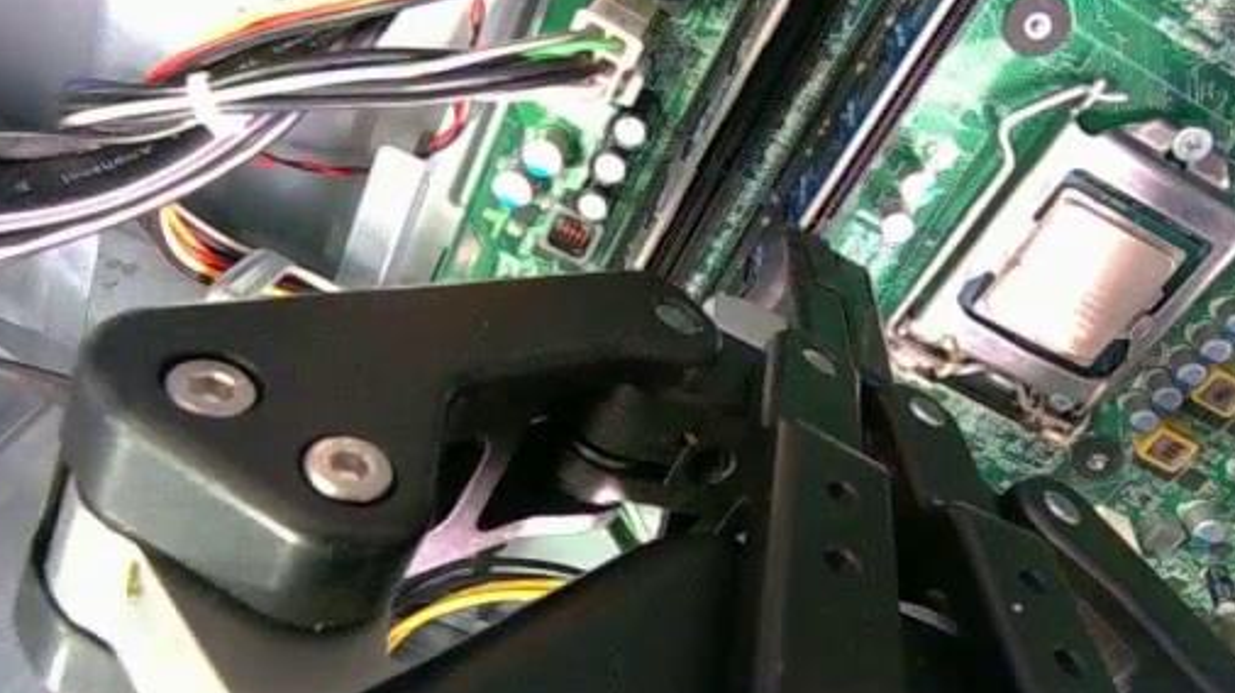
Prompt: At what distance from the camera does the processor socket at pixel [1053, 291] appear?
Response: About 20.0 centimeters

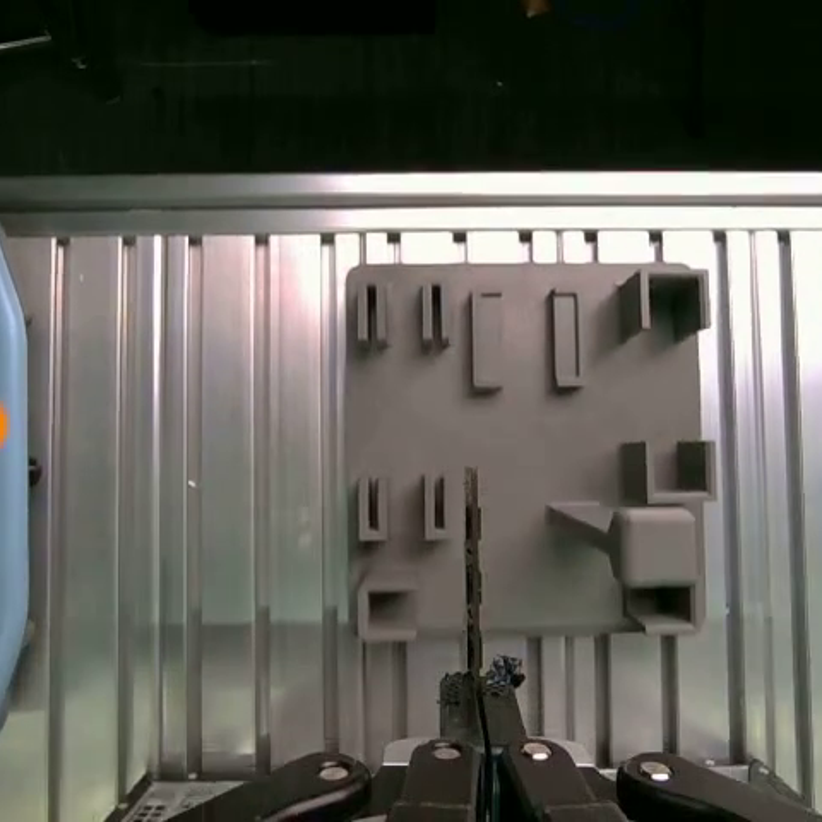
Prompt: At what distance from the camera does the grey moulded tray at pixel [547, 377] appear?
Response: About 39.6 centimeters

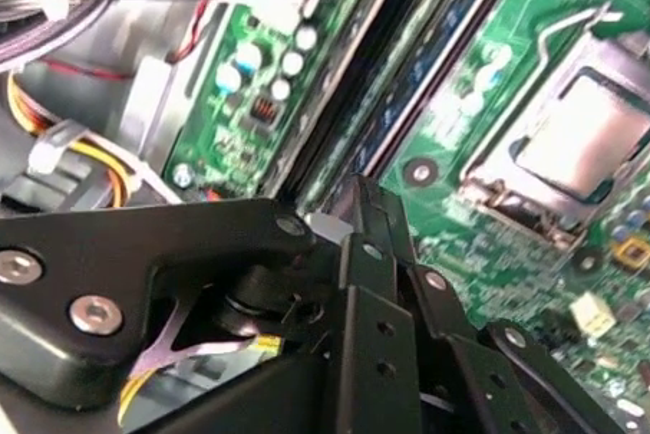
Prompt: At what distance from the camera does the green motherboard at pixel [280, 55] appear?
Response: About 17.4 centimeters

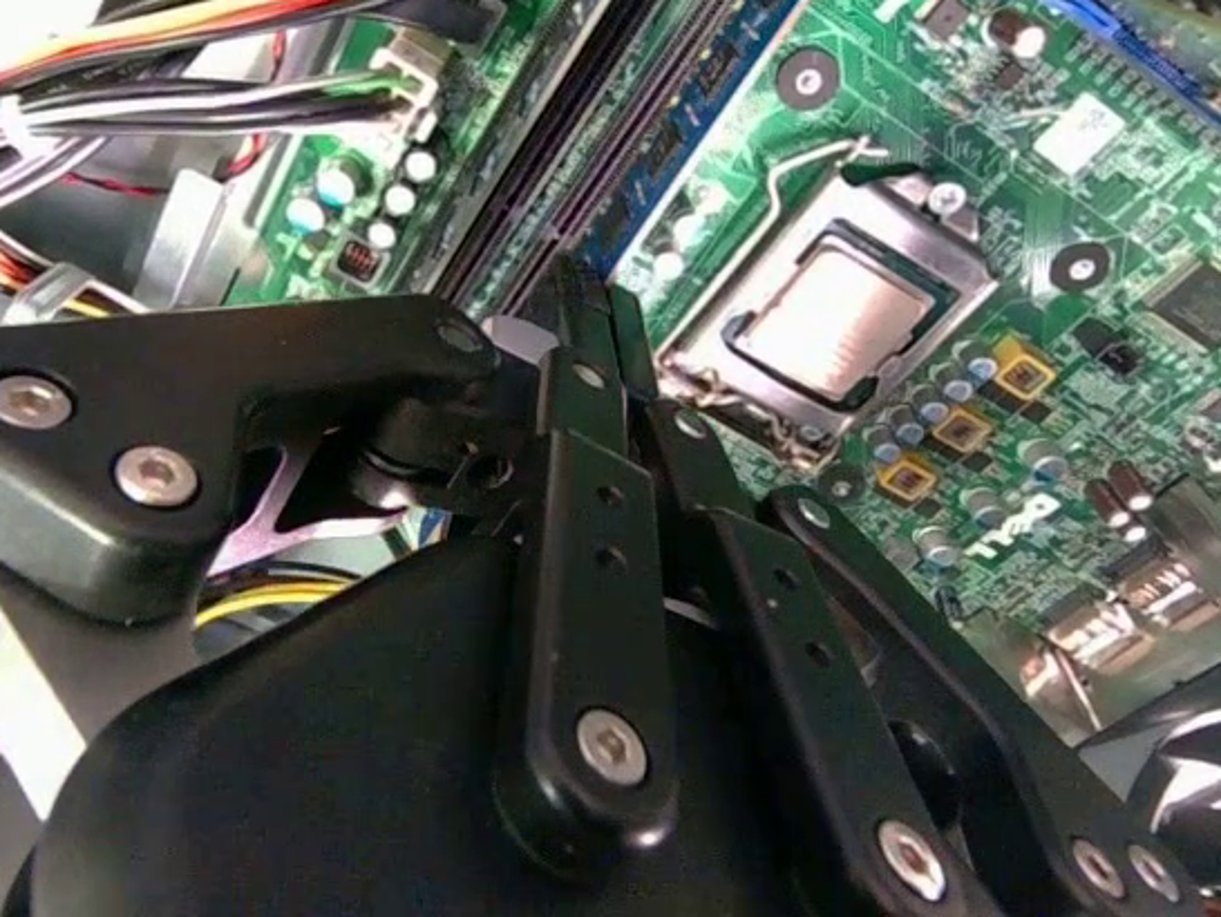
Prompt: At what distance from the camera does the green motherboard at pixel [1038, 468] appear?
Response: About 21.0 centimeters

